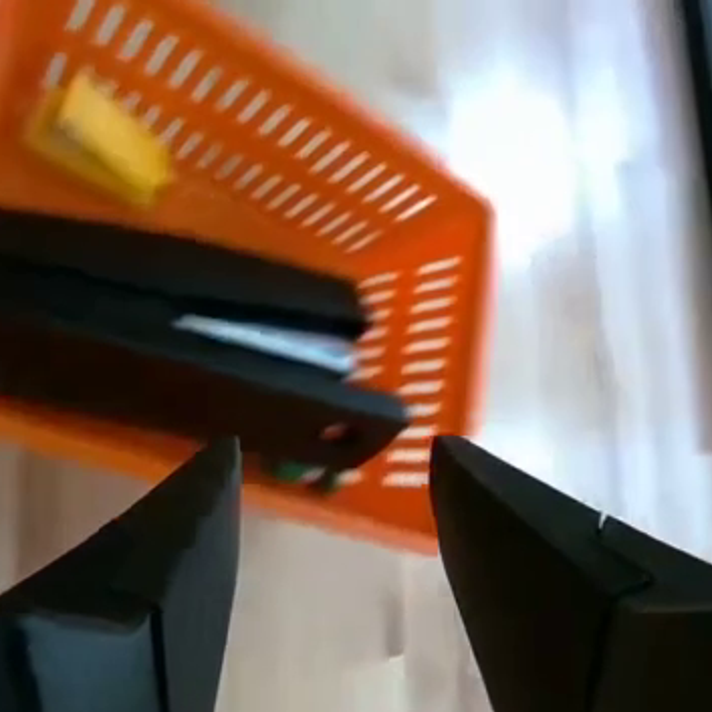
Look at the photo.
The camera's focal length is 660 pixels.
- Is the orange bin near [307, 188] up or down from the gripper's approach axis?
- The gripper should go up.
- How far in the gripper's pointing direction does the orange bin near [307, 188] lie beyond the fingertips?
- Still 4.7 inches.
